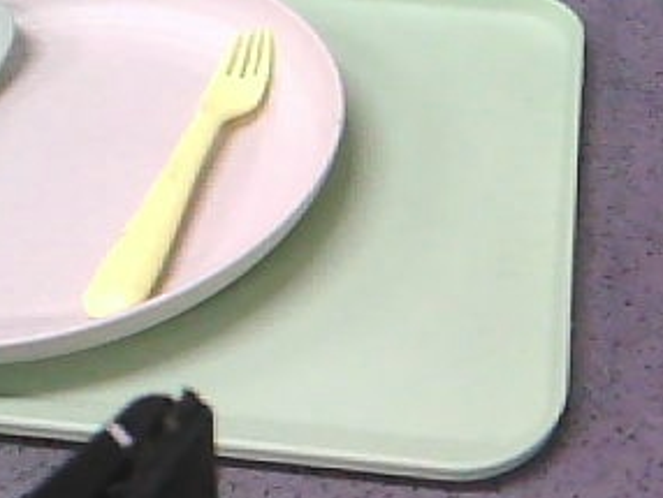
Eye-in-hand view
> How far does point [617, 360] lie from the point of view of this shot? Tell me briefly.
It's about 37.6 centimeters away.
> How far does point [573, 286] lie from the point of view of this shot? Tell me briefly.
It's about 40.1 centimeters away.
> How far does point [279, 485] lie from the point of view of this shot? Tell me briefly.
It's about 35.4 centimeters away.
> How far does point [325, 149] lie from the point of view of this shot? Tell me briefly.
It's about 42.1 centimeters away.
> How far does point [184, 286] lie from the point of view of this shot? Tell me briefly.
It's about 36.8 centimeters away.
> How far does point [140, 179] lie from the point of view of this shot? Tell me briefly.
It's about 45.2 centimeters away.
